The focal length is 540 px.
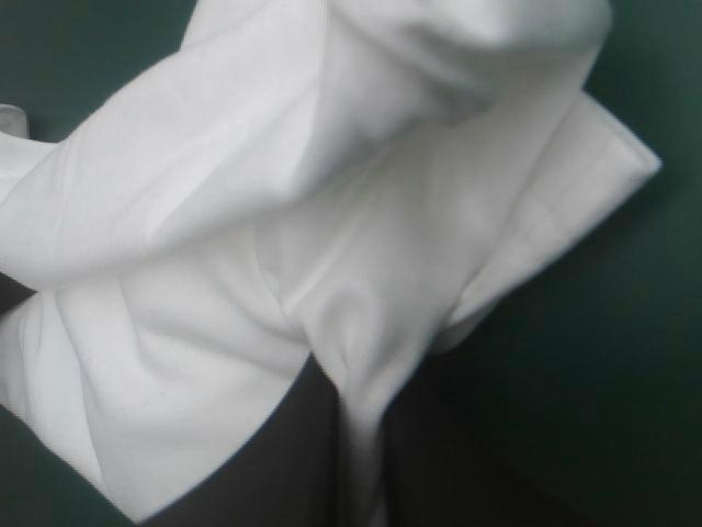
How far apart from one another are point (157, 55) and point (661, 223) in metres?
0.170

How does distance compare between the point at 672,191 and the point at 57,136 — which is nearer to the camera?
the point at 672,191

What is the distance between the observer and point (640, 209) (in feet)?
0.312

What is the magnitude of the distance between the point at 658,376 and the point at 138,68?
19.1 cm

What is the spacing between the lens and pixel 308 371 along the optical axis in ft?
0.335

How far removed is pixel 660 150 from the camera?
0.093 metres

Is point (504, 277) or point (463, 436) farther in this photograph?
point (504, 277)

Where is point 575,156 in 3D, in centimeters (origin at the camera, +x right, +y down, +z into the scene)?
(4.2, -1.5, 10.1)

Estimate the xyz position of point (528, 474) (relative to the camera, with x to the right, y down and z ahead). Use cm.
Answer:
(3.6, 4.8, 11.0)

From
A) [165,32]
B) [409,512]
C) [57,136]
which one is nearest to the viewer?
[409,512]

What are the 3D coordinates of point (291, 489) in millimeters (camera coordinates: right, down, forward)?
(-7, 31, 67)

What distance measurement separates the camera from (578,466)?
10.4 centimetres

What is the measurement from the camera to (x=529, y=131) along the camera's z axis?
0.105 metres

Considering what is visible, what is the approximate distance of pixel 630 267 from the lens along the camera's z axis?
0.096 m

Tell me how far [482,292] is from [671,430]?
0.129 ft

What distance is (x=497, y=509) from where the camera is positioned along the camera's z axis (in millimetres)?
62

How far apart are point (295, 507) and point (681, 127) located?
0.083 metres

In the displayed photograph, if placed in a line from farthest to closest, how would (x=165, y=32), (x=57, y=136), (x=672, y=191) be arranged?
1. (x=57, y=136)
2. (x=165, y=32)
3. (x=672, y=191)

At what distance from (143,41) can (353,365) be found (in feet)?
0.514

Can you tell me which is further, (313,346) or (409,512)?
(313,346)

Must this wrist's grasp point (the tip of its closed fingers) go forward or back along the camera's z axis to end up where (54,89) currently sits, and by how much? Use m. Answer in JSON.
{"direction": "forward", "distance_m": 0.129}

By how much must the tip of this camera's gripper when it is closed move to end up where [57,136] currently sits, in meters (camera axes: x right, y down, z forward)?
(-0.135, -0.079, 0.129)

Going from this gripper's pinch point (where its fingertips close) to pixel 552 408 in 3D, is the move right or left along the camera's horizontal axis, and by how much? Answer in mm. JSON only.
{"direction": "right", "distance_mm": 38}

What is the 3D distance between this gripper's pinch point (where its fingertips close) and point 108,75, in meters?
0.167

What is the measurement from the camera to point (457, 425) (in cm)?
8.4

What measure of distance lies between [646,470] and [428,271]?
0.052m

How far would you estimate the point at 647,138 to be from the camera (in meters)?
0.094
